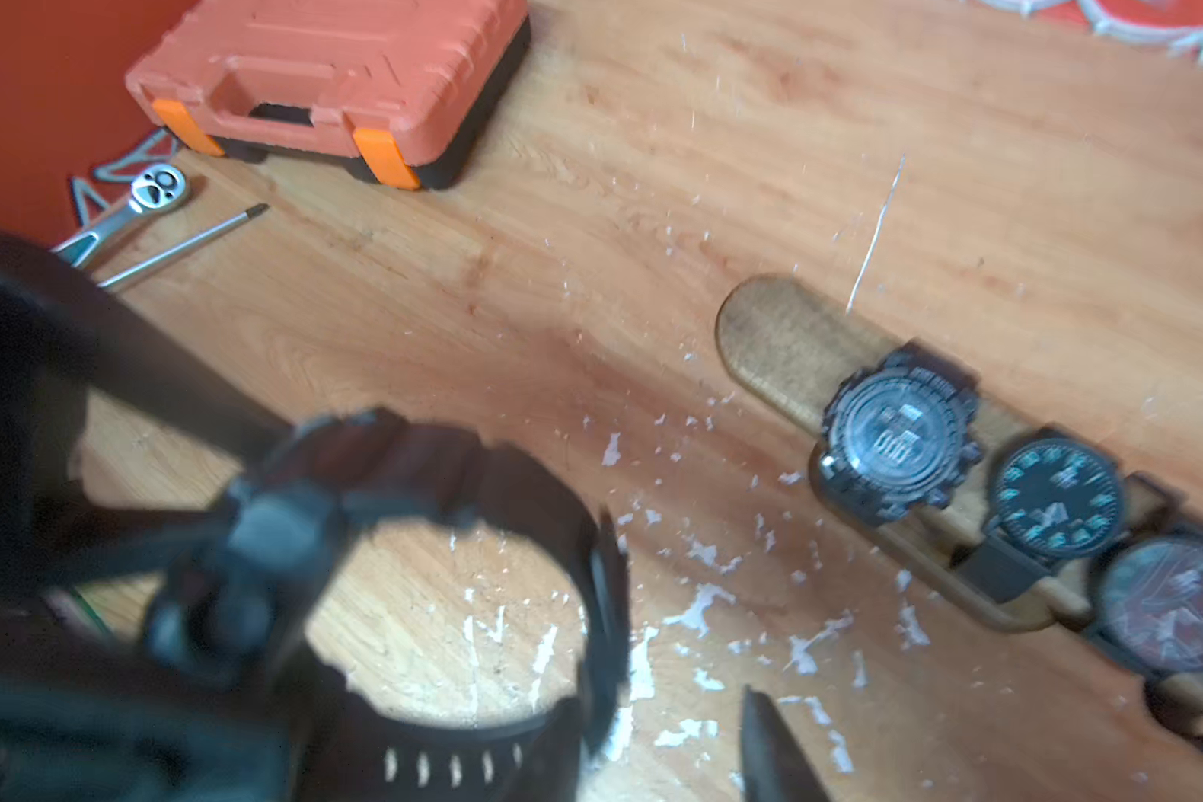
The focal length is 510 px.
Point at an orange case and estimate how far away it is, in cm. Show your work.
Position in the image: (328, 74)
Edges: (128, 88), (506, 88)
Size in the image = 506 - 128 = 378 px
Physical size: about 28.1 cm
Distance from the camera = focal length * physical size / size in the image = 510 * 28.1 / 378 = 37.9 cm
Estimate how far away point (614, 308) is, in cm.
33.9
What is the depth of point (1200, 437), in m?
0.274
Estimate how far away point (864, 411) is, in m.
0.192
